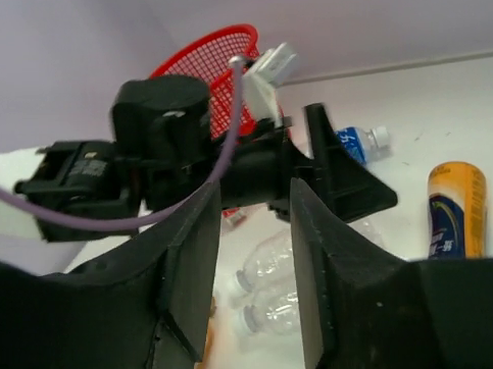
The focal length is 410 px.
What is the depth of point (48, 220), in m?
0.29
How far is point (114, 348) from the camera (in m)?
0.06
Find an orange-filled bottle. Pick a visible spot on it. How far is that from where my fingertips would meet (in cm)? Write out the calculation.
Where the fingertips would meet: at (255, 188), depth ≈ 14.9 cm
Orange-filled bottle: at (456, 183), depth ≈ 44.6 cm
Ahead = object depth − fingertip depth = 44.6 − 14.9 = 29.7 cm
Right of the fingertips ≈ 21.4 cm
Down from the fingertips ≈ 3.3 cm
Total distance = √(ahead² + right² + down²) = √(29.7² + 21.4² + 3.3²) = 36.8 cm
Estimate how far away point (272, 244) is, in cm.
59.2
